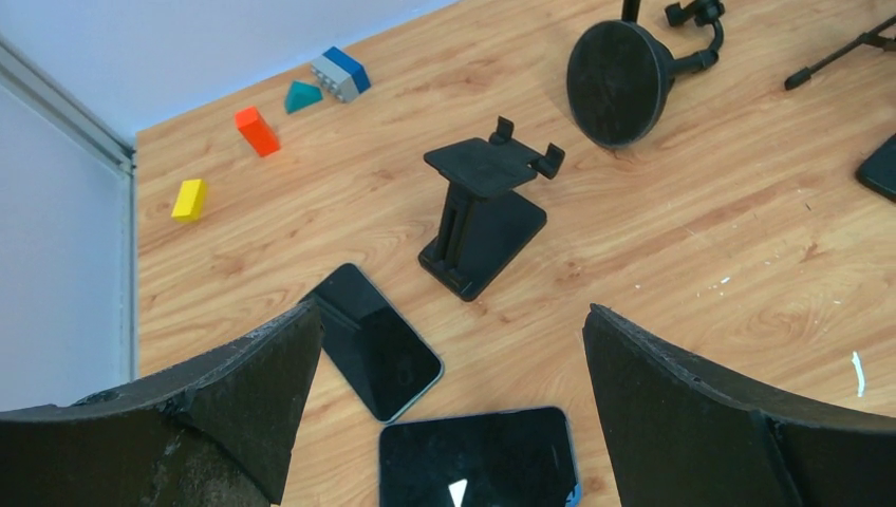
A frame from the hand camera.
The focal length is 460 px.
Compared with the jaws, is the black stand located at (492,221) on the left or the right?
Right.
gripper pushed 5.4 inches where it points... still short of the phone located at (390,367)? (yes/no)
No.
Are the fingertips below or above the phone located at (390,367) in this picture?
Above.
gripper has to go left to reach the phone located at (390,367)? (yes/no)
Yes.
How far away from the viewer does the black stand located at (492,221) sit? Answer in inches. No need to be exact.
17 inches.
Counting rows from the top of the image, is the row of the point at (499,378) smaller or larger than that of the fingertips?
Larger.
